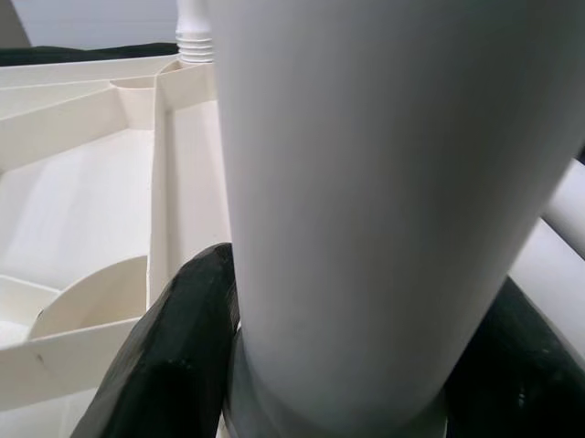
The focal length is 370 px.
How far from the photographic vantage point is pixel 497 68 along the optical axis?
0.127 ft

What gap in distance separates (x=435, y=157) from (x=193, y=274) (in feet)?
0.151

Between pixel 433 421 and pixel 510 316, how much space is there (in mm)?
22

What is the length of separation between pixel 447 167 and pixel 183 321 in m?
0.044

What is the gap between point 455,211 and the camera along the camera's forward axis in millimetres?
47

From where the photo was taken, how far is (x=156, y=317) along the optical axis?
0.060 metres

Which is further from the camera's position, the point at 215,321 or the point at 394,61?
the point at 215,321

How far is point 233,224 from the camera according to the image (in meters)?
0.056

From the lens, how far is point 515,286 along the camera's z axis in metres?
0.064

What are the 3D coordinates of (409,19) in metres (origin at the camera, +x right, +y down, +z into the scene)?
(0.012, -0.020, 0.037)

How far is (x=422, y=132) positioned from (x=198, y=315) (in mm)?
43

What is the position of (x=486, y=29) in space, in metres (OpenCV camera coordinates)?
(0.020, -0.018, 0.037)

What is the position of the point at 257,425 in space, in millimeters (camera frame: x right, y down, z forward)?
(-6, 36, 62)

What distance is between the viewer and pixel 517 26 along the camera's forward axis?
0.121 ft

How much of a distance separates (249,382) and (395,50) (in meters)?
0.056

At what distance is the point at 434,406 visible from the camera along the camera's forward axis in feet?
0.201

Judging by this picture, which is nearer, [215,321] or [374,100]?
[374,100]

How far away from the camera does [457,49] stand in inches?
1.49

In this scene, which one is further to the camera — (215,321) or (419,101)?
(215,321)

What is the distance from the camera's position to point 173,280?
68 millimetres
